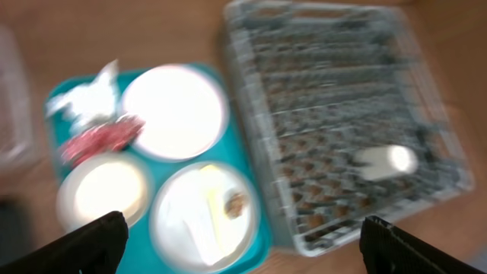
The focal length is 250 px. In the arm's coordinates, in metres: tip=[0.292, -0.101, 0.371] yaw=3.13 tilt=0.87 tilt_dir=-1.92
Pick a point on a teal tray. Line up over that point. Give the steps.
Teal tray: at (141, 259)
Spot straight below the gripper: (164, 226)
Offset right in the picture ≈ -0.029 m
Offset up in the picture ≈ -0.050 m
Picture right, in the arm's axes = (cos(yaw), sin(yaw)) = (cos(3.13), sin(3.13)) = (-1.000, 0.012)
Picture up, in the arm's axes = (-sin(yaw), cos(yaw)) = (-0.012, -1.000)
Move = offset right · picture right + offset up · picture up = -0.029 · (-1.000, 0.012) + (-0.050) · (-0.012, -1.000) = (0.030, 0.050) m
Goal = tip + move = (0.292, -0.101) + (0.030, 0.050) = (0.322, -0.051) m
Length of the move = √(0.030² + 0.050²) = 0.058 m
Lined up before moving (within 0.02 m)? 0.058 ≥ 0.02, so no
